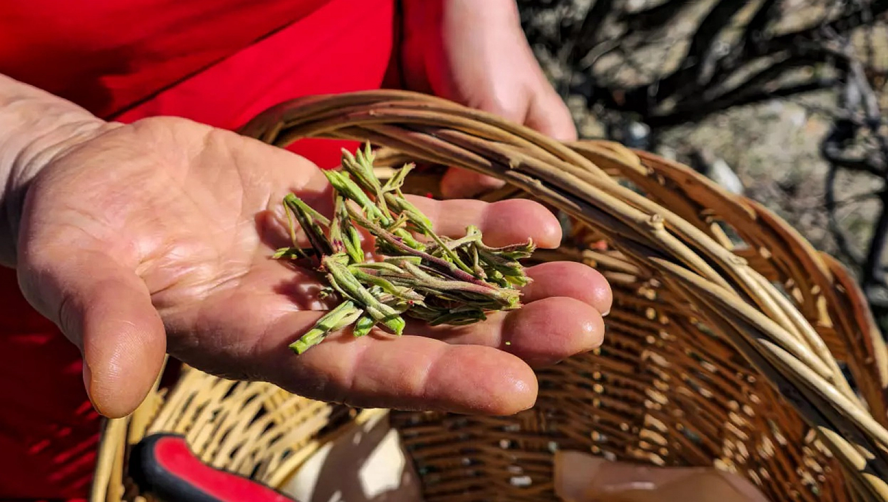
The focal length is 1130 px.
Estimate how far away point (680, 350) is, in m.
0.37
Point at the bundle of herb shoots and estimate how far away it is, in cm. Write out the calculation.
Pixel: (397, 259)
Endpoints: (290, 224), (519, 300)
Span in pixels = √((519 − 290)² + (300 − 224)²) = 241 px
True span ≈ 6.7 cm
Distance = focal length × true span ÷ span in pixels = 1130 × 6.7 ÷ 241 = 31.4 cm
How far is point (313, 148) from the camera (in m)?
0.40
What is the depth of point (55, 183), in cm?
29.3
